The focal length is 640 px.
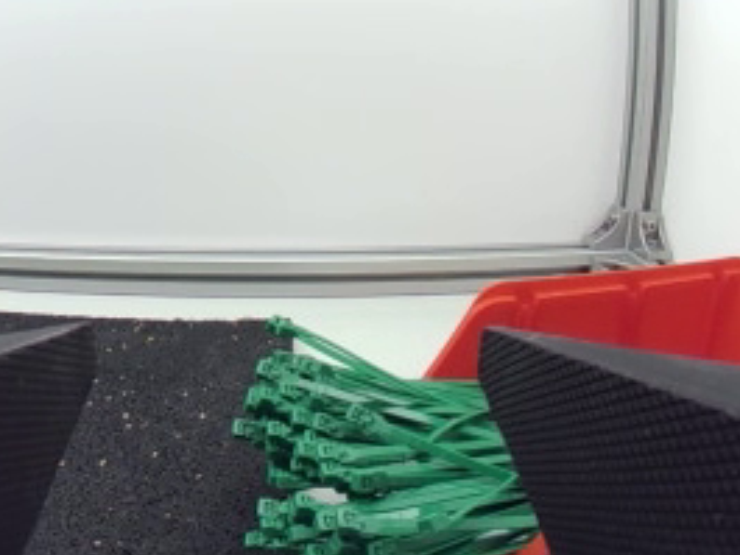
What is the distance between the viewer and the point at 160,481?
328 mm

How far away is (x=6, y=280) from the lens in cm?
57.2

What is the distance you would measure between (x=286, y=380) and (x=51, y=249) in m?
0.43

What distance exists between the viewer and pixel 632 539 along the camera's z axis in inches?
3.00

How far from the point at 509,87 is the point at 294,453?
1.554 ft

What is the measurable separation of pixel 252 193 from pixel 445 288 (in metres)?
0.21

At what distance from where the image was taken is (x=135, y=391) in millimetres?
410

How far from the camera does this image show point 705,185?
0.55m

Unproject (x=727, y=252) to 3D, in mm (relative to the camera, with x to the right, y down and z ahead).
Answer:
(329, -11, 518)

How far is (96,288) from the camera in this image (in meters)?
0.58

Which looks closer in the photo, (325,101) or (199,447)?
(199,447)

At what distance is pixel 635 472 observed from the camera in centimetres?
7.6

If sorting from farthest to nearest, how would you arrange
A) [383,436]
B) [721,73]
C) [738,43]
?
[721,73], [738,43], [383,436]

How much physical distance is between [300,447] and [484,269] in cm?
42.1

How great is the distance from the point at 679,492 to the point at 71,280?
61.1 cm

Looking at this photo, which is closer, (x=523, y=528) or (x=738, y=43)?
(x=523, y=528)

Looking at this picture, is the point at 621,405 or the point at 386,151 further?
the point at 386,151

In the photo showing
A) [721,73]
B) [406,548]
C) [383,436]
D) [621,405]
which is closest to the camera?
[621,405]

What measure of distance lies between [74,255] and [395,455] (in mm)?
459

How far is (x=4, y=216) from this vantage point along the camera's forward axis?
0.59 metres

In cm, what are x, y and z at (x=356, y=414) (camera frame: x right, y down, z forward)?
(-0.5, 5.6, 25.8)

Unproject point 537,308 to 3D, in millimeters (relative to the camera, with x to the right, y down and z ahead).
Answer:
(88, 18, 328)

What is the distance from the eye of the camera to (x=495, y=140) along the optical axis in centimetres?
63.0
